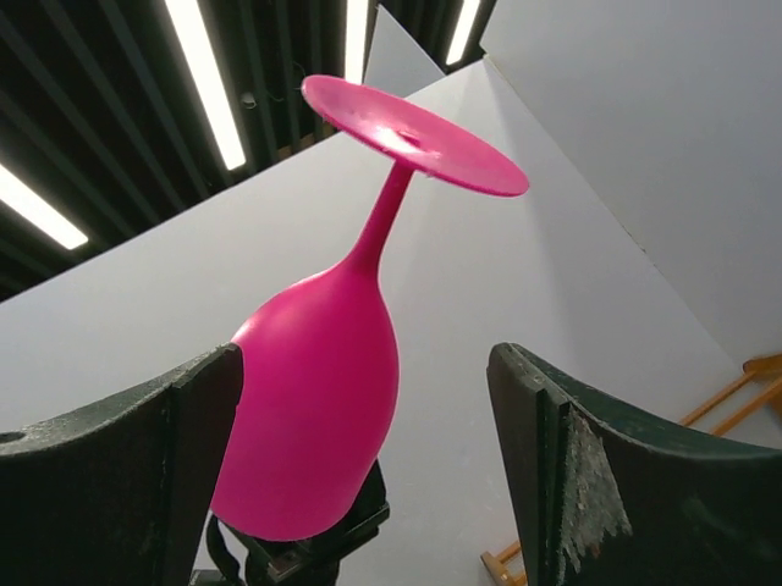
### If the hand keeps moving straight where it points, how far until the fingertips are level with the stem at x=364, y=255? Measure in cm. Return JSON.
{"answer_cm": 3.3}

